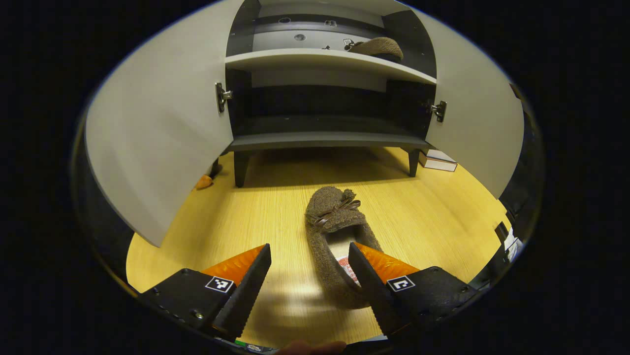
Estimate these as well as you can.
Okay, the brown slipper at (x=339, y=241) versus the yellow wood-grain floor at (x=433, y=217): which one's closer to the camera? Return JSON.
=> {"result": "brown slipper"}
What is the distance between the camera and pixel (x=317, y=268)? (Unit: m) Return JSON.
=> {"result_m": 0.198}
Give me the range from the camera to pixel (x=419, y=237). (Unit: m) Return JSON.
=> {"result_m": 0.225}
